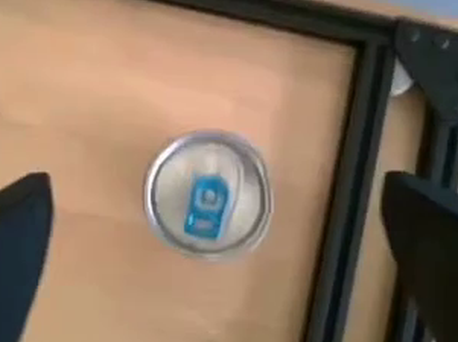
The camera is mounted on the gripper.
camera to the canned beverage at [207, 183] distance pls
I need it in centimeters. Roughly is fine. The canned beverage at [207, 183] sits about 32 centimeters away.
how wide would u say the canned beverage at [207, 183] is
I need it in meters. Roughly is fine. About 0.08 meters.
